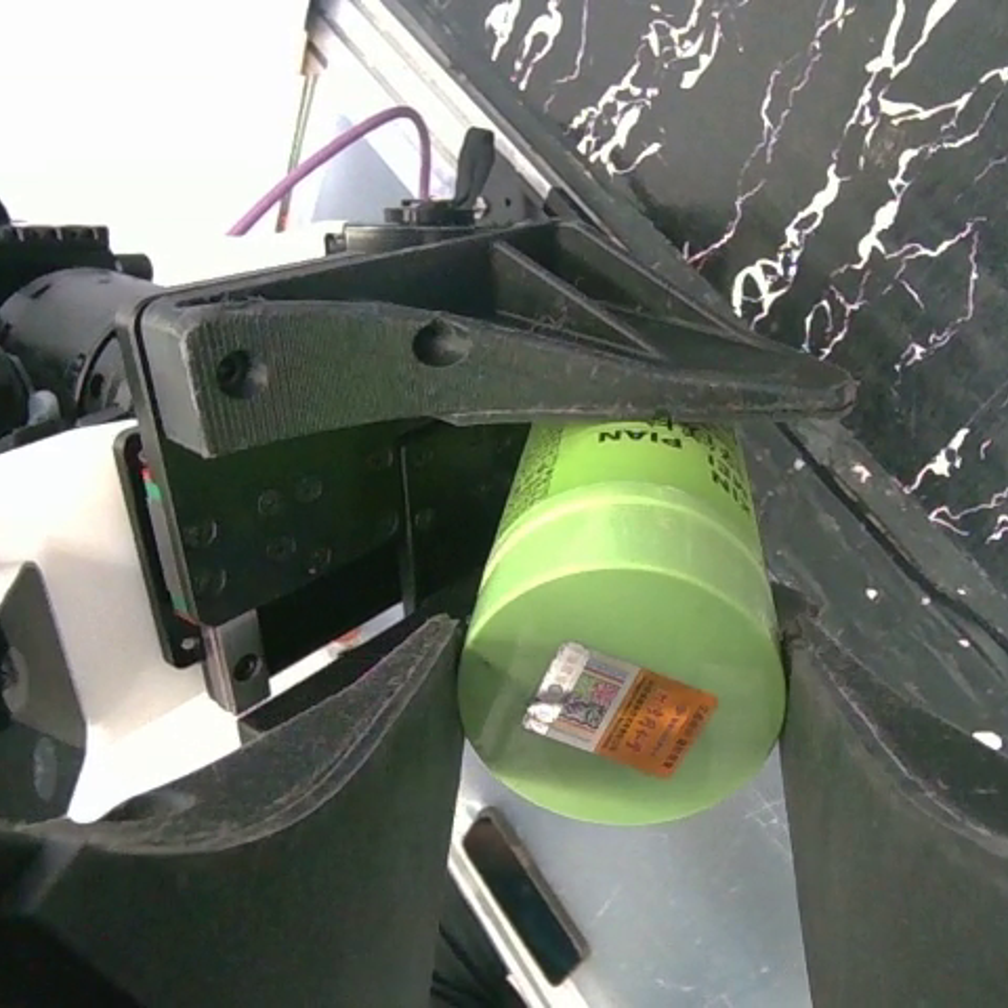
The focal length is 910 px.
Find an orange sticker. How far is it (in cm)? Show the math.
Position in the image: (662, 715)
Endpoints: (619, 704), (691, 744)
Size in the image = √((691 - 619)² + (744 - 704)²) = 82 px
True size ≈ 1.2 cm
Depth = focal length × true size / size in the image = 910 × 1.2 / 82 = 13.3 cm
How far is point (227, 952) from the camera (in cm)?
6.0
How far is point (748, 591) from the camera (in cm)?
13.3
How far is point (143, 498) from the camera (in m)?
0.161
